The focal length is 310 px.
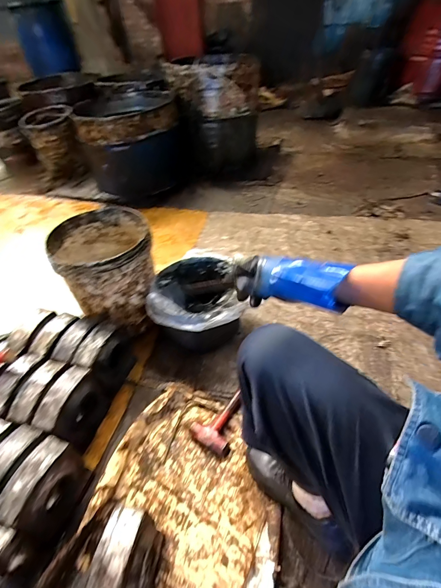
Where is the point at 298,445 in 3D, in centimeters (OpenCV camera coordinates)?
(10.5, 20.2, 41.1)

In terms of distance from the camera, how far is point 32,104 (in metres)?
1.724

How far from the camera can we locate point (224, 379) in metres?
0.917

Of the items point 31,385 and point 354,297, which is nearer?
point 354,297

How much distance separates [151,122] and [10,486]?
139.5 centimetres

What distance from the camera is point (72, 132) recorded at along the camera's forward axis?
5.068ft

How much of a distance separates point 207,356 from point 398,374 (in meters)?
0.559

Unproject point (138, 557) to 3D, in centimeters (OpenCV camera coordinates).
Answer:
(-14.2, 45.5, 53.0)

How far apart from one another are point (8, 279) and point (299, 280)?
1.248 m

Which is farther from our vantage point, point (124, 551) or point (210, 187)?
point (210, 187)

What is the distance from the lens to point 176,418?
83.5 centimetres

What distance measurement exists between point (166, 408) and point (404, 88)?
177.0 cm

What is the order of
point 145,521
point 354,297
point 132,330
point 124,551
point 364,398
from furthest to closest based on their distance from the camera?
point 132,330, point 145,521, point 124,551, point 354,297, point 364,398

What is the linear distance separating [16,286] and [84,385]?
2.322 ft

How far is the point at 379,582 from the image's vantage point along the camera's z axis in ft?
0.799

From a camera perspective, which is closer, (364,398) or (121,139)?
(364,398)

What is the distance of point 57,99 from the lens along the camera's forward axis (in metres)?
1.705

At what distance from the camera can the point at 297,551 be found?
633 mm

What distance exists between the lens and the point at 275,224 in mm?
1404

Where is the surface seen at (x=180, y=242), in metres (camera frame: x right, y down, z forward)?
(-0.177, -0.231, 1.379)

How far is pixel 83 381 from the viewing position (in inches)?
29.97

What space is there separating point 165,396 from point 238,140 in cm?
133.6

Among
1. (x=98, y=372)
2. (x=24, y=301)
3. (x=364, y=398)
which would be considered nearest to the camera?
(x=364, y=398)
